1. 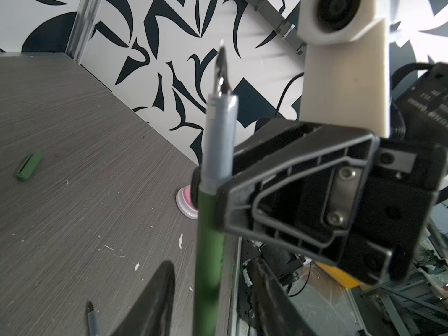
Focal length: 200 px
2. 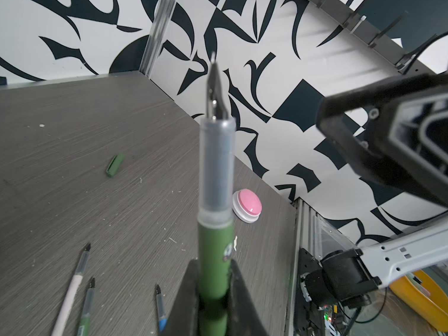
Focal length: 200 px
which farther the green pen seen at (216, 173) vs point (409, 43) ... Point (409, 43)
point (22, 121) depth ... 34.5cm
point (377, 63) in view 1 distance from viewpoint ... 10.1cm
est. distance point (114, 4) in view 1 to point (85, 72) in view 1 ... 20.8cm
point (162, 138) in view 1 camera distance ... 63.5cm
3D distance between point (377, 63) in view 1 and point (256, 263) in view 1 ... 10.6cm
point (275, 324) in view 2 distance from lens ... 39.6cm
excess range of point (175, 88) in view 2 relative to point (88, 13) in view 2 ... 29.3cm
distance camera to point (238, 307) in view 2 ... 6.3cm
